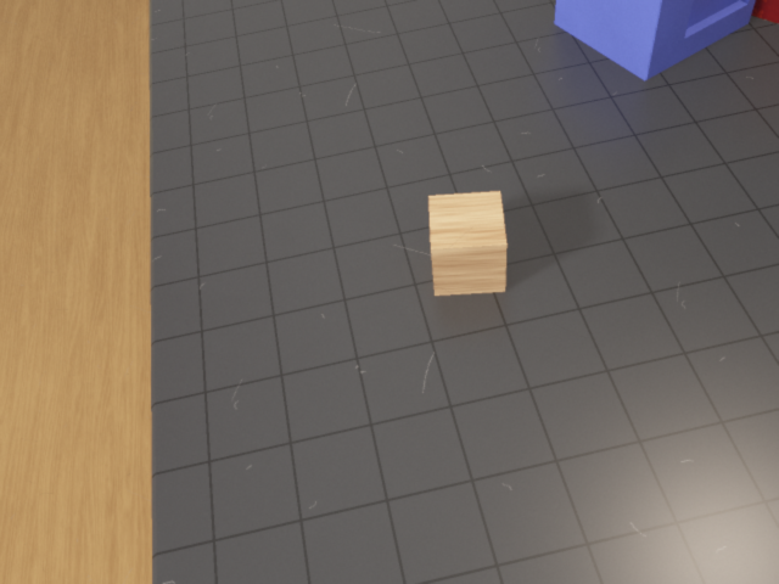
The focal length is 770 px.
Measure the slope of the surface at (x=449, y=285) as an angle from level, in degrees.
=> About 90°
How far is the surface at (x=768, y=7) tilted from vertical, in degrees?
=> About 0°
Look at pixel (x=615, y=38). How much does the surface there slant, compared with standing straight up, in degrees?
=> About 0°
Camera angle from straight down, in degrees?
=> About 39°
